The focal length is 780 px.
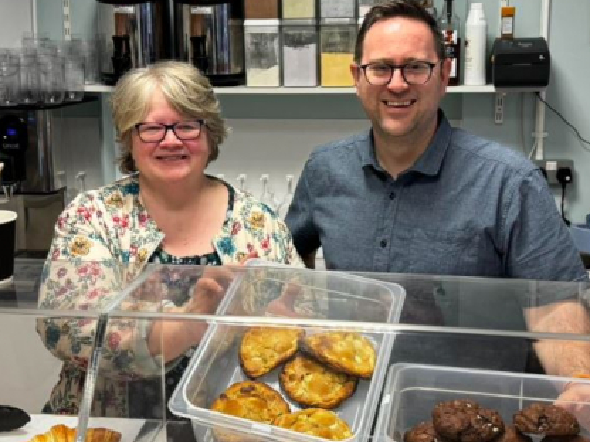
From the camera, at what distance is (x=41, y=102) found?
300cm

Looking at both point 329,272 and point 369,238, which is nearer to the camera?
point 329,272

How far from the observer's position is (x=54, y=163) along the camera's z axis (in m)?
2.98

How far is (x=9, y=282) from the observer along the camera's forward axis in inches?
54.6

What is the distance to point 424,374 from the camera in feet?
3.90

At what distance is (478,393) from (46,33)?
281cm

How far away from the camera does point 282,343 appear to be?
1238 millimetres

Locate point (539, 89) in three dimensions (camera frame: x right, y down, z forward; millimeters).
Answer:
(940, -506, 2981)

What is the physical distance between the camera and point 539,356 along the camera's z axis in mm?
1171

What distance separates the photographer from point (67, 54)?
10.7 ft

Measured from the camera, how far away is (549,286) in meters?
1.36

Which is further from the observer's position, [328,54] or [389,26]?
[328,54]

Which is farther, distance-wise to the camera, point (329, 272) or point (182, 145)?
point (182, 145)

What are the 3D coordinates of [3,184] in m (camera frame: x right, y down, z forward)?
(-1.11, -0.14, 2.96)

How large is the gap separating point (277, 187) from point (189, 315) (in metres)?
2.25

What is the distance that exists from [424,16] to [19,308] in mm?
1034

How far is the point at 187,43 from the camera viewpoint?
310 cm

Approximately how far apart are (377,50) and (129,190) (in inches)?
26.0

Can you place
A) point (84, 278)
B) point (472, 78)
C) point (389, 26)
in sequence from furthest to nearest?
point (472, 78) > point (389, 26) > point (84, 278)

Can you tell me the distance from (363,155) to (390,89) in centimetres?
22

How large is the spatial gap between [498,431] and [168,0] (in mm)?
2552

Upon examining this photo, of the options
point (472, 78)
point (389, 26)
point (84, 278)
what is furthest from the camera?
point (472, 78)

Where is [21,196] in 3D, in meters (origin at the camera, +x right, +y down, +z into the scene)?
(-1.05, -0.10, 2.98)
